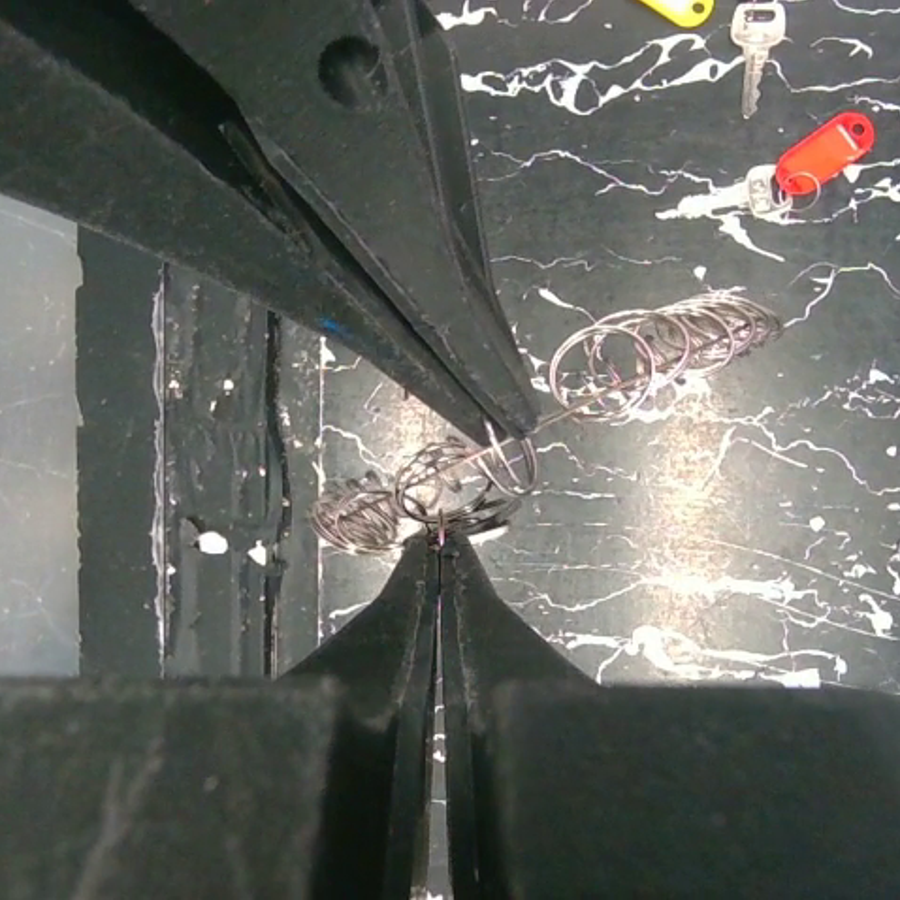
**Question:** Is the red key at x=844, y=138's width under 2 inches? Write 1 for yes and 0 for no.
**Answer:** 1

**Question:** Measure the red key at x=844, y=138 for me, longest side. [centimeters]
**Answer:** 5.0

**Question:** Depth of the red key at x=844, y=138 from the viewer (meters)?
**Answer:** 0.346

